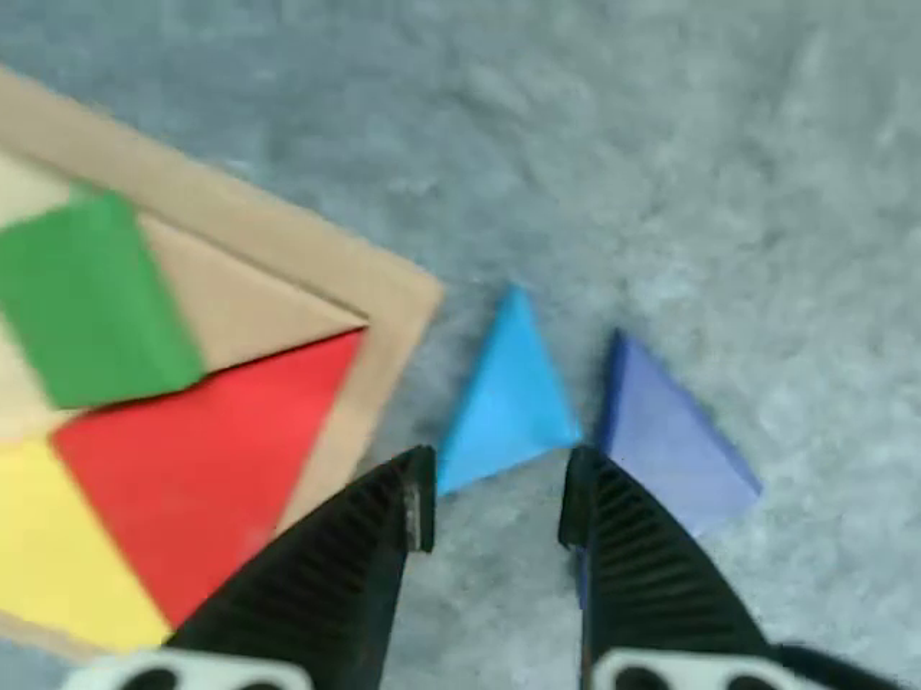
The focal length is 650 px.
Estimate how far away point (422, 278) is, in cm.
12.2
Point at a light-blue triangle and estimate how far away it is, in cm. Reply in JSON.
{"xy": [507, 390], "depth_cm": 13.0}
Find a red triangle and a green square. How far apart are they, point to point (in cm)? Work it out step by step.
Red triangle: at (218, 447), depth ≈ 13.4 cm
Green square: at (94, 295), depth ≈ 11.8 cm
Gap in the image plane ≈ 3.4 cm
Depth gap = 13.4 - 11.8 = 1.6 cm
Straight-line distance = sqrt(gap in the image plane^2 + depth gap^2) = sqrt(3.4^2 + 1.6^2) = 3.8 cm
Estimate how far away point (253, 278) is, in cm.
12.3
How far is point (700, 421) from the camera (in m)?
0.14
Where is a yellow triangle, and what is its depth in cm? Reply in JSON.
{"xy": [43, 562], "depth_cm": 14.5}
